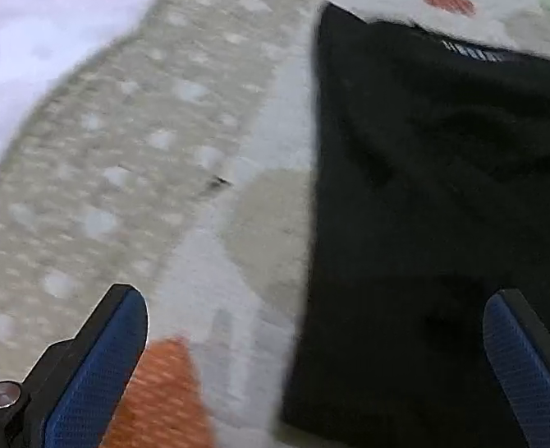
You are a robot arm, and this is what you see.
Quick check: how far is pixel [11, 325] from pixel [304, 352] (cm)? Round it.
12 centimeters
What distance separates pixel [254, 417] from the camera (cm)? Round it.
18 centimeters
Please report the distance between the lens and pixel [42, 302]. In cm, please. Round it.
19 centimeters
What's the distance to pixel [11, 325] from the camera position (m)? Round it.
0.18 meters
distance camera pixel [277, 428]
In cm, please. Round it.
18 centimeters
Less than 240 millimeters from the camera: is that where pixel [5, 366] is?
Yes
